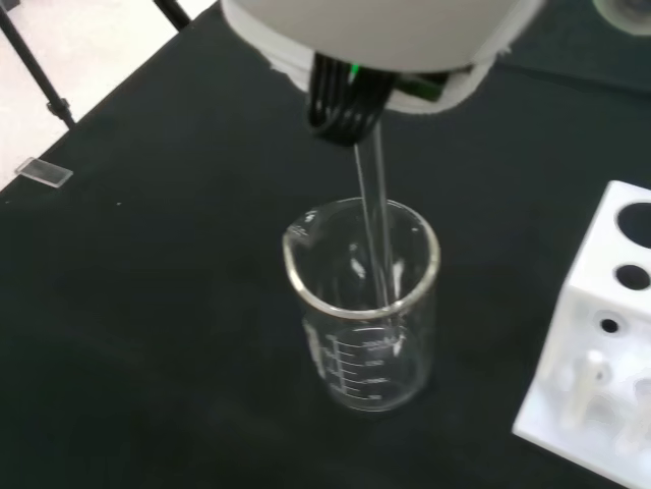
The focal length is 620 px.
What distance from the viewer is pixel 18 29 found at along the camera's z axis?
2165mm

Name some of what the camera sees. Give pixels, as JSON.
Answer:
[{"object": "thin glass rod", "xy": [376, 218]}, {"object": "rack", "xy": [600, 347]}, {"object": "clear glass beaker", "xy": [363, 307]}]

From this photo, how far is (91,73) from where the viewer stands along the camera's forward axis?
192.9 cm

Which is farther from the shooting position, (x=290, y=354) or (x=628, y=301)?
(x=290, y=354)

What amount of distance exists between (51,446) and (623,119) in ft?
1.42

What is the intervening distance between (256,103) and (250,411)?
0.28 metres

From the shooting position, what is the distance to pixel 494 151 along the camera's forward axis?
1.479 ft

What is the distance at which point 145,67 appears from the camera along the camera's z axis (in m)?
0.57

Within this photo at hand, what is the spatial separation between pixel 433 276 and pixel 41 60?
209.3cm

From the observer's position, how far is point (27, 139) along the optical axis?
70.03 inches

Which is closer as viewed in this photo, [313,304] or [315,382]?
[313,304]

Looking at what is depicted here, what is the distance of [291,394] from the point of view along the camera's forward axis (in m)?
0.34

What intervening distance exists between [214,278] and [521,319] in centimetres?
19.2

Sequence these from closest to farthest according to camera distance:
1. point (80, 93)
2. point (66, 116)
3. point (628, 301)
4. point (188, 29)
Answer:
point (628, 301) → point (188, 29) → point (66, 116) → point (80, 93)

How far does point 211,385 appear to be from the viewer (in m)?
0.35

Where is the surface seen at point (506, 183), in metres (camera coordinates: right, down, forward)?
(0.122, -0.042, 0.429)

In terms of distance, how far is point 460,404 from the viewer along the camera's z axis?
12.97 inches

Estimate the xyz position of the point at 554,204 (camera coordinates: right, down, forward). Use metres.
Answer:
(0.149, -0.027, 0.412)
